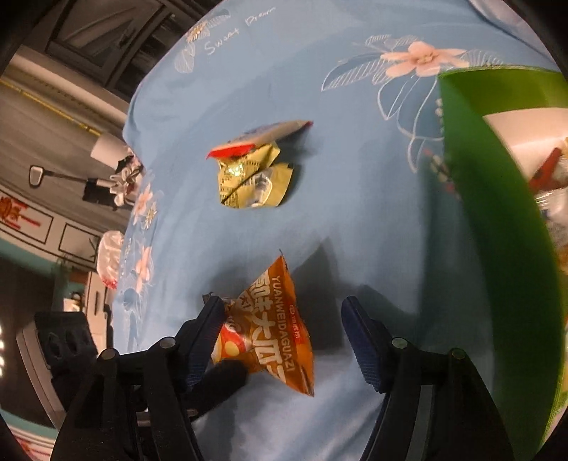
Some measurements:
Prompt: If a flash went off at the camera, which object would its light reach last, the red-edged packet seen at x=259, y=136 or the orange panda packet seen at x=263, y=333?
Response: the red-edged packet

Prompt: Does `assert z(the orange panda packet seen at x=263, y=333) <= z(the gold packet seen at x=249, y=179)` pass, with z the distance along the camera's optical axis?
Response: yes

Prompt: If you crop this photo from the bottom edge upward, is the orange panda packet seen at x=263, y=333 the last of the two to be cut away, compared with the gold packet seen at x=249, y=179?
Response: no

